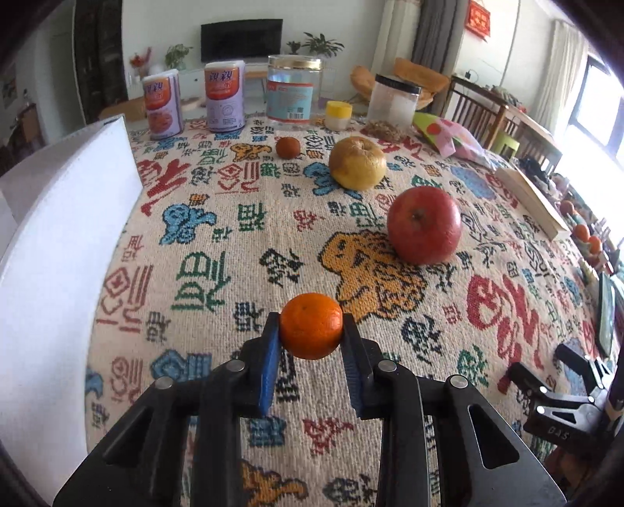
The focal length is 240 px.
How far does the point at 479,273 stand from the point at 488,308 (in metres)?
0.04

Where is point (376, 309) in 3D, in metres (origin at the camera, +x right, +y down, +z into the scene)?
(0.050, 0.038, 0.173)

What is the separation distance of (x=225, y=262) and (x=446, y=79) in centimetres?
244.9

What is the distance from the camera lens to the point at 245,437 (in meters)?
0.11

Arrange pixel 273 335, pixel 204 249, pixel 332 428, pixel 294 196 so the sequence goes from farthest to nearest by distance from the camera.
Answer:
pixel 294 196
pixel 204 249
pixel 332 428
pixel 273 335

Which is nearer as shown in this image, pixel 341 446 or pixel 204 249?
pixel 341 446

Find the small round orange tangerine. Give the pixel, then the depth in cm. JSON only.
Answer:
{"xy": [311, 325], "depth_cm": 10.2}

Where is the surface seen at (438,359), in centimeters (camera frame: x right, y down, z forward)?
(9.7, 7.6, 14.9)

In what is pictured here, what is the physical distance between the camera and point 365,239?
0.716 feet

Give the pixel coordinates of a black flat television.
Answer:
[241,39]

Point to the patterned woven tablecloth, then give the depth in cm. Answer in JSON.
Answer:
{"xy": [234, 242], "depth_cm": 20.1}

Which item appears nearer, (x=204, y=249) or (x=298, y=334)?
(x=298, y=334)

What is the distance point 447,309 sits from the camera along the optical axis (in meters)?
0.18

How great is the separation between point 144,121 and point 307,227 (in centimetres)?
266.8

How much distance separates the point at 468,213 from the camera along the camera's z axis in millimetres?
270

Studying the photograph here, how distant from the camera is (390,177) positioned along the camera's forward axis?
0.30 meters

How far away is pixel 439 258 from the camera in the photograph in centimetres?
17.9

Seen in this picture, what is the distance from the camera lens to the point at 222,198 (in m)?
0.23

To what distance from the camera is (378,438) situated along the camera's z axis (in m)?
0.11

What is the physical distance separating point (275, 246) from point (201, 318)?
3.33 inches
